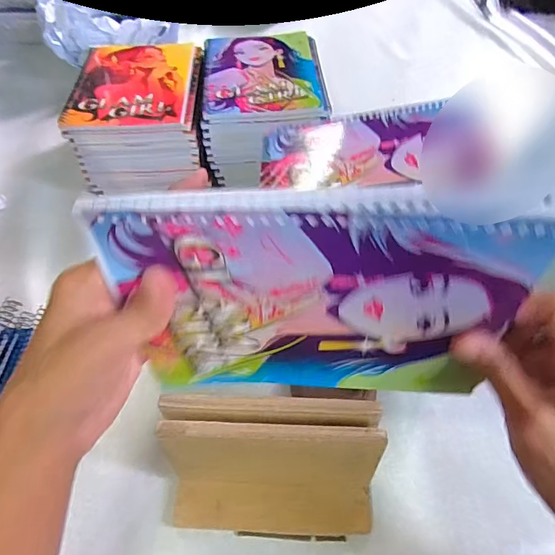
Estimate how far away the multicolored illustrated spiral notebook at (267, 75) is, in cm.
59.1
